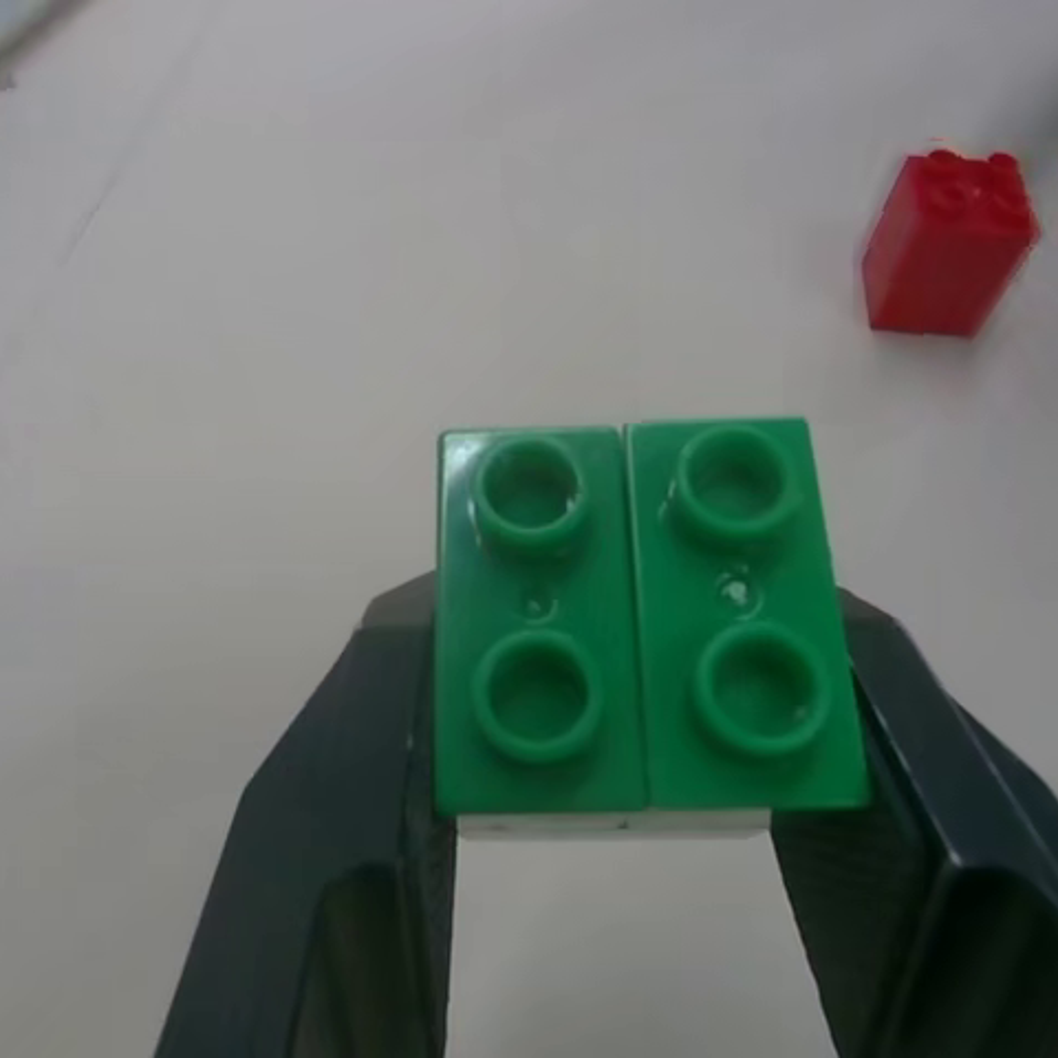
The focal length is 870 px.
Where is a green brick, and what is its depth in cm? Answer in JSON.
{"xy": [536, 717], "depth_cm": 6.8}
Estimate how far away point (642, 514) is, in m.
0.072
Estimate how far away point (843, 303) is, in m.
0.236
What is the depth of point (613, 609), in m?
0.070
